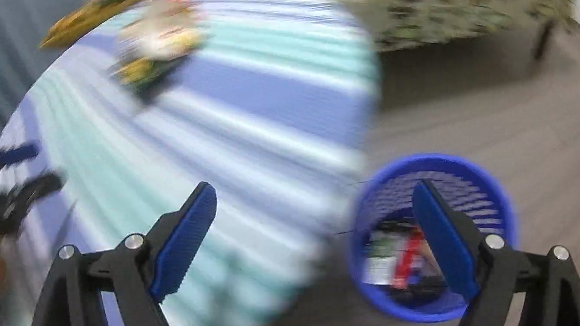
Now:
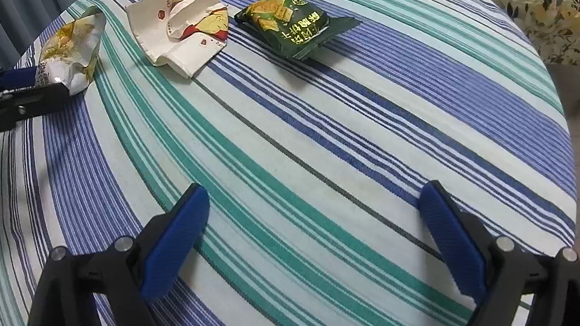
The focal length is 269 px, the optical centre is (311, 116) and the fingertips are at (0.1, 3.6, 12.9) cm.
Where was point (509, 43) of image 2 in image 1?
[313, 34]
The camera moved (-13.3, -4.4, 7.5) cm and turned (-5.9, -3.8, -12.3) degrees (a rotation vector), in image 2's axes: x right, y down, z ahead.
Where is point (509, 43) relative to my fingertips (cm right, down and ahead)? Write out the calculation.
In image 1: (313, 34)
Lens distortion: too large to triangulate
Depth by eye ≈ 18.5 cm
Right of the camera ≈ 17.6 cm
Down from the camera ≈ -6.5 cm
From the fingertips = (right, down, depth) - fingertips = (17.6, -6.5, 18.5) - (0.1, 3.6, 12.9) = (17.5, -10.1, 5.6) cm
Between the fingers? no
